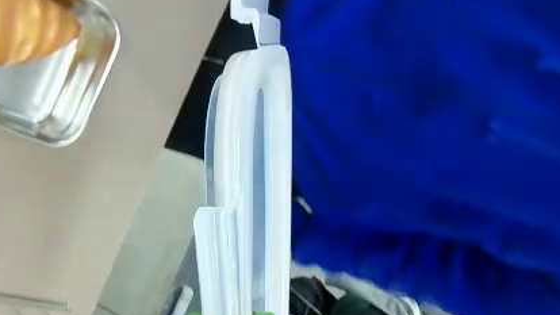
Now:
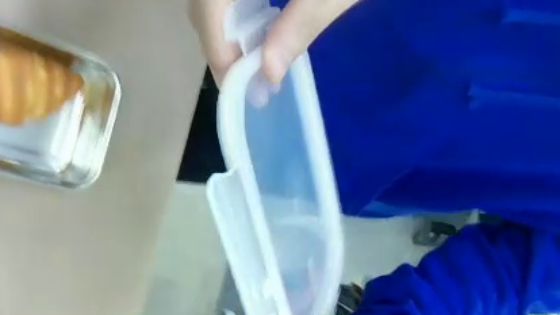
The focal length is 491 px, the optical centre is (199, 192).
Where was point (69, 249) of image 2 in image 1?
[36, 210]
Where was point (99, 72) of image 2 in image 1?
[99, 20]
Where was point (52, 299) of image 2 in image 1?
[10, 262]
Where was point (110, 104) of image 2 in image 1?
[107, 57]
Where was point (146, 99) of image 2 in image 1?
[145, 58]
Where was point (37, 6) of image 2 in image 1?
out of view
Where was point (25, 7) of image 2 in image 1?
out of view
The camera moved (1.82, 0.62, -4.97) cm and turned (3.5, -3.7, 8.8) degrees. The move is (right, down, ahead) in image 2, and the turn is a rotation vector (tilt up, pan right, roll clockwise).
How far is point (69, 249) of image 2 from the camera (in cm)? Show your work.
Match in image 1: (36, 210)
Lens distortion: too large to triangulate
Estimated depth ≈ 53.0 cm
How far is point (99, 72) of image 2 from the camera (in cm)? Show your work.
Match in image 1: (99, 20)
Lens distortion: too large to triangulate
Estimated depth ≈ 46.5 cm
